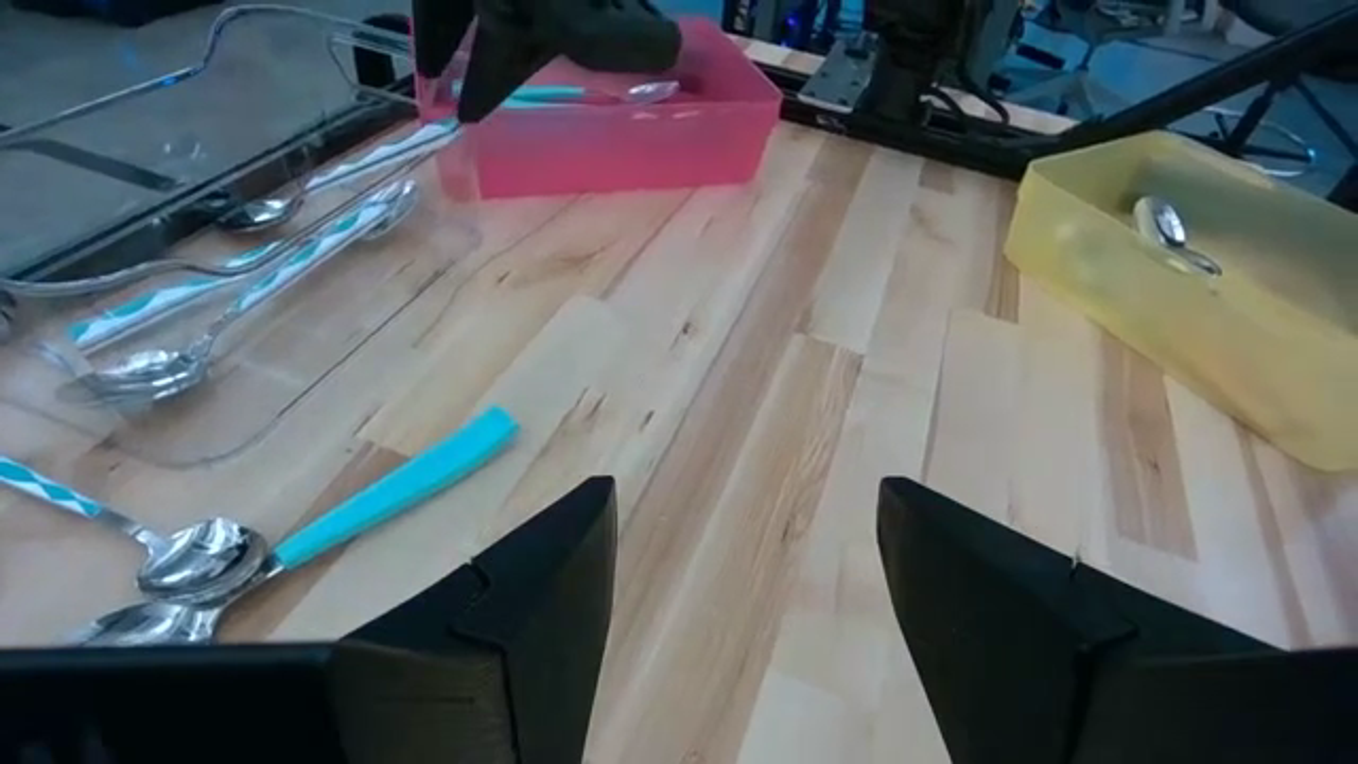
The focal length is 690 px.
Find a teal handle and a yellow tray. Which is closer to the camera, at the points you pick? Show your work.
Teal handle: at (478, 442), depth ≈ 31.4 cm
Yellow tray: at (1246, 330), depth ≈ 37.8 cm
Comparison: 31.4 < 37.8
Closer to the camera: teal handle
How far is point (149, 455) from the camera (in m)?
0.302
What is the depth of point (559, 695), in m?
0.076
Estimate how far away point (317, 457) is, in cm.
31.2
